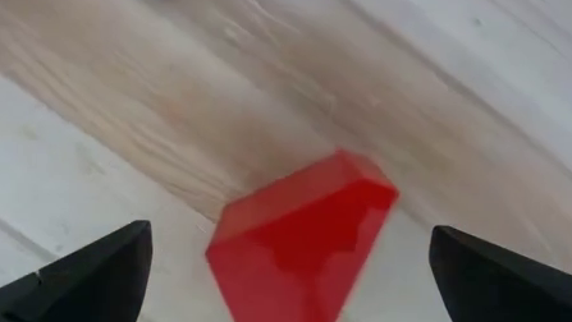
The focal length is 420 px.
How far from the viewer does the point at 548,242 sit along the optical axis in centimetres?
13.6

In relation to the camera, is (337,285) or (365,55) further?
(365,55)

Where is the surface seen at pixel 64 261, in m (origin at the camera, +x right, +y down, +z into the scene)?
(-0.043, 0.019, 0.077)

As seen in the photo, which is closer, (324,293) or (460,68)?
(324,293)

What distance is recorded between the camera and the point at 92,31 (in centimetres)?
12.0

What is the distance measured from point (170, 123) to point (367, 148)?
0.200 feet

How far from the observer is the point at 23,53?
0.398 ft

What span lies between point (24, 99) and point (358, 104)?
0.104 m

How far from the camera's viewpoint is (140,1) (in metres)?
0.118

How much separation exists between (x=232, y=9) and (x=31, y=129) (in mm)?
74

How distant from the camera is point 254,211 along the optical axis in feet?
0.368

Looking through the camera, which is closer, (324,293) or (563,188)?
(324,293)

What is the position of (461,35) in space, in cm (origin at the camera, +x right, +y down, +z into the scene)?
(4.9, -3.5, 12.1)

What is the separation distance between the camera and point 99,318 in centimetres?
7.5

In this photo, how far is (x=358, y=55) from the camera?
12.2 cm

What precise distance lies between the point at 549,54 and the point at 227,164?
0.320 feet

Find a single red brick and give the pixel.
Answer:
[303, 254]

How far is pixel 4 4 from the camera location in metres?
0.118
